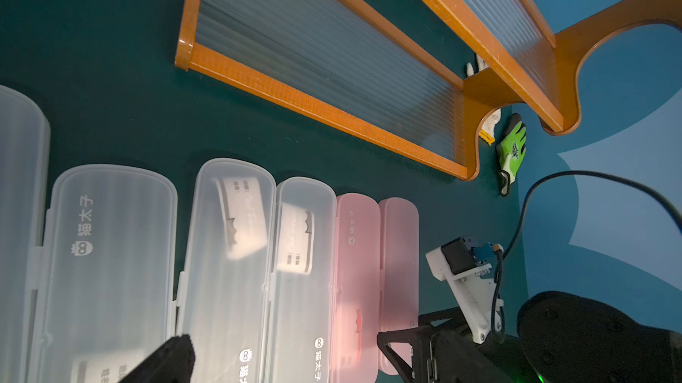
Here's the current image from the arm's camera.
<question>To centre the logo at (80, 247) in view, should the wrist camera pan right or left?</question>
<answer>Left.</answer>
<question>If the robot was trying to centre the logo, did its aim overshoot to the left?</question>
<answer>No.</answer>
